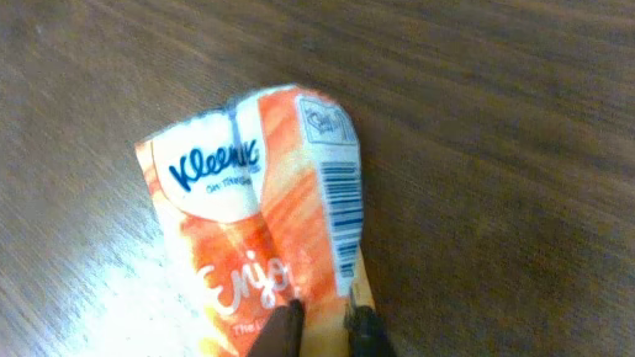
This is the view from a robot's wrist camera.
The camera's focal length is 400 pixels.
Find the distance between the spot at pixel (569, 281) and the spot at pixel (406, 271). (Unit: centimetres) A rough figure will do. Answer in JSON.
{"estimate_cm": 3}
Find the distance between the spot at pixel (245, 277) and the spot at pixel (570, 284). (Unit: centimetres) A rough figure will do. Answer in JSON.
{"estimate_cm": 7}
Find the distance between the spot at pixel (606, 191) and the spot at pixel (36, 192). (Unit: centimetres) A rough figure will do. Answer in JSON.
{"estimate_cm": 22}
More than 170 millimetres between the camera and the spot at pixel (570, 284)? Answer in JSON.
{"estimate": false}
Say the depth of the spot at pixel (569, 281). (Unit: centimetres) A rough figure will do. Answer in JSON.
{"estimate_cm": 8}
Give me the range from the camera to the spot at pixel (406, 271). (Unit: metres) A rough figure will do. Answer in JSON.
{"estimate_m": 0.10}
